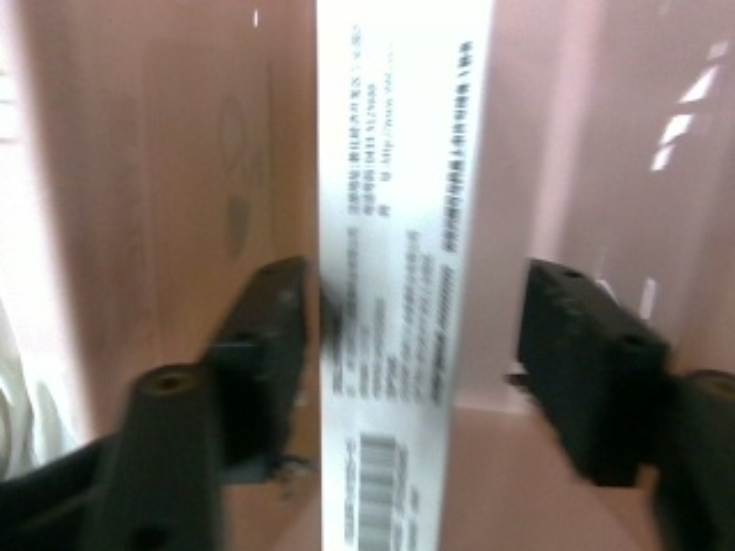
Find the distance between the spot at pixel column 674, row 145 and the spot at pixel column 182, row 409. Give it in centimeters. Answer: around 18cm
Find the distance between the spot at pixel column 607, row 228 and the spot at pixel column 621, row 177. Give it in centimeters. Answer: around 2cm
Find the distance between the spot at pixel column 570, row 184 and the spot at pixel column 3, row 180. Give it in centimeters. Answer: around 23cm
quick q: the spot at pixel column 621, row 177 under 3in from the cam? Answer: nope
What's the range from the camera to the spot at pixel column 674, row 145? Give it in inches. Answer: around 7in
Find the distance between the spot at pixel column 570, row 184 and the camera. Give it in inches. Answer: around 7in
